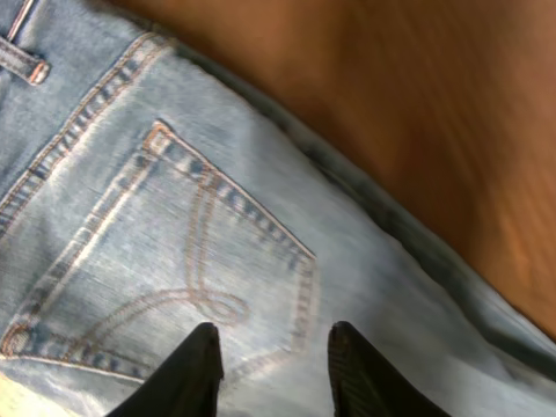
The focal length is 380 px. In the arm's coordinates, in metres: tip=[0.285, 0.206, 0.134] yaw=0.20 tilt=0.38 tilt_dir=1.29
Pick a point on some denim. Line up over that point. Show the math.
Denim: pixel (131, 207)
Spot straight below the gripper: (236, 246)
Error right in the image ≈ -0.053 m
Error up in the image ≈ 0.022 m
Image right, in the arm's axes = (cos(yaw), sin(yaw)) = (cos(0.20), sin(0.20)) = (0.980, 0.199)
Image up, in the arm's axes = (-sin(yaw), cos(yaw)) = (-0.199, 0.980)
Move = error right × image right + error up × image up = -0.053 × (0.980, 0.199) + 0.022 × (-0.199, 0.980) = (-0.056, 0.011) m
New position = tip + move = (0.285, 0.206) + (-0.056, 0.011) = (0.229, 0.217) m
Length of the move = √((-0.056)² + 0.011²) = 0.057 m
Lined up before the move (within 0.02 m)? 0.057 ≥ 0.02, so no
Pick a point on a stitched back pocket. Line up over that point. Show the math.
Stitched back pocket: pixel (181, 258)
Spot straight below the gripper: (236, 246)
Error right in the image ≈ -0.030 m
Error up in the image ≈ -0.006 m
Image right, in the arm's axes = (cos(yaw), sin(yaw)) = (cos(0.20), sin(0.20)) = (0.980, 0.199)
Image up, in the arm's axes = (-sin(yaw), cos(yaw)) = (-0.199, 0.980)
Move = error right × image right + error up × image up = -0.030 × (0.980, 0.199) + (-0.006) × (-0.199, 0.980) = (-0.028, -0.012) m
New position = tip + move = (0.285, 0.206) + (-0.028, -0.012) = (0.257, 0.194) m
Length of the move = √((-0.028)² + (-0.012)²) = 0.030 m
Lined up before the move (within 0.02 m)? 0.030 ≥ 0.02, so no
